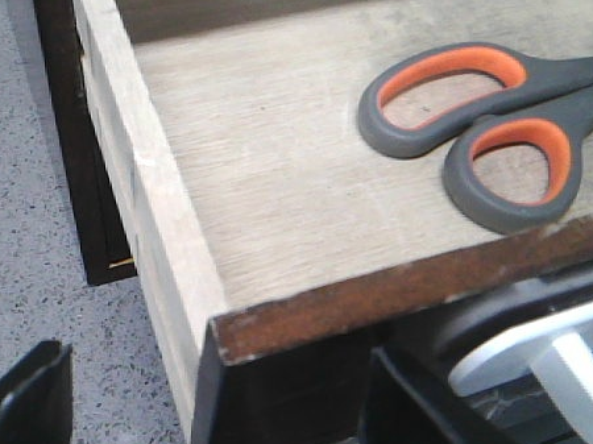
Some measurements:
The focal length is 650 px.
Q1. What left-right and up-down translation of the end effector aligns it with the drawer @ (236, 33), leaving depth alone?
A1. 0.9 cm to the right / 4.3 cm up

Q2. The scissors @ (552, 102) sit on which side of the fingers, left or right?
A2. Right

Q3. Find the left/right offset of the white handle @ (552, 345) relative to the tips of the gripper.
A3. 7.0 cm to the right

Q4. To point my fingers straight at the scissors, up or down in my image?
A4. Up

